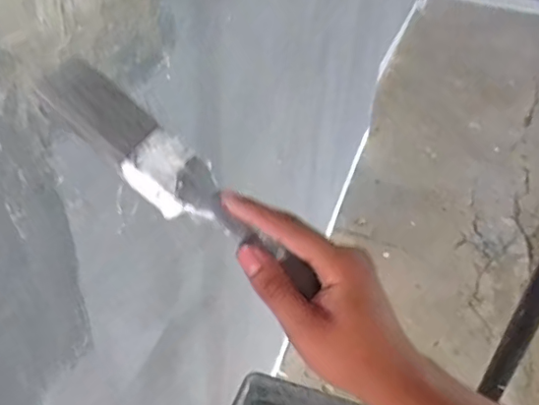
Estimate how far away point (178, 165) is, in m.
0.333
